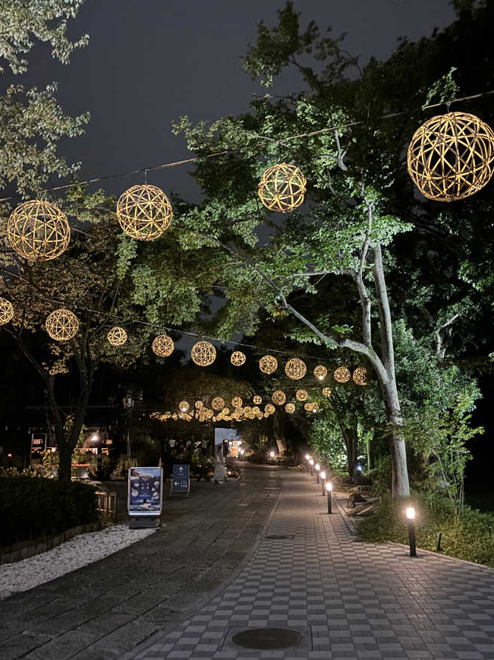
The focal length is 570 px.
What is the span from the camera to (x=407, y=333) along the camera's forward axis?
53.4 feet

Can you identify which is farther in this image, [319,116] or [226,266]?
[226,266]

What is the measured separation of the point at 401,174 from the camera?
49.3 ft

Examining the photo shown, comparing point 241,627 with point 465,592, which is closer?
point 241,627

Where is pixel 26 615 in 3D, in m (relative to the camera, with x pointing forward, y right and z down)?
(6.74, -2.70, 3.48)

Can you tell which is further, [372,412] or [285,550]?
[372,412]

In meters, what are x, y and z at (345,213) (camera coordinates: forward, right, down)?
(13.30, 2.29, -2.71)

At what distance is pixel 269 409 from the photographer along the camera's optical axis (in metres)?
37.7

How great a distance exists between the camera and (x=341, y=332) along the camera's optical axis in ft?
53.3

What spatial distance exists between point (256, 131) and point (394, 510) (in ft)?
31.7

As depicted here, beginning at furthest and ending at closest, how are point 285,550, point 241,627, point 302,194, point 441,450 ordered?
point 441,450, point 285,550, point 302,194, point 241,627

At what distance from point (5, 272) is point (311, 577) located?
10.5 m

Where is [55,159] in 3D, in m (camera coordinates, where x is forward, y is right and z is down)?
(11.44, -3.90, -3.45)

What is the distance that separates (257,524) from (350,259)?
7.54 meters

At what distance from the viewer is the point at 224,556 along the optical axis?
1082 centimetres

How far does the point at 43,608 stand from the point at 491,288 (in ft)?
37.5

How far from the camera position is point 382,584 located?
839 cm

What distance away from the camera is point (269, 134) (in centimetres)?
1404

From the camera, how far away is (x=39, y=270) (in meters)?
17.2

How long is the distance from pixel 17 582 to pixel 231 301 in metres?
11.3

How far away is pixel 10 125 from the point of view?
36.3 feet

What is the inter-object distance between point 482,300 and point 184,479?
13299 millimetres

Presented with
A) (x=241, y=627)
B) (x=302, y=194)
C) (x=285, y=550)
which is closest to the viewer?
(x=241, y=627)
